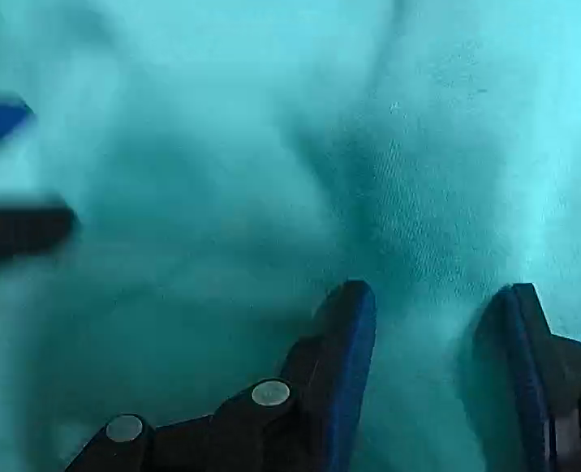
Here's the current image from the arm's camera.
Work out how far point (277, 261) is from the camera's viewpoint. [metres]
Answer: About 0.122 metres.
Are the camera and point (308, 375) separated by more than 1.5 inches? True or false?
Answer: True
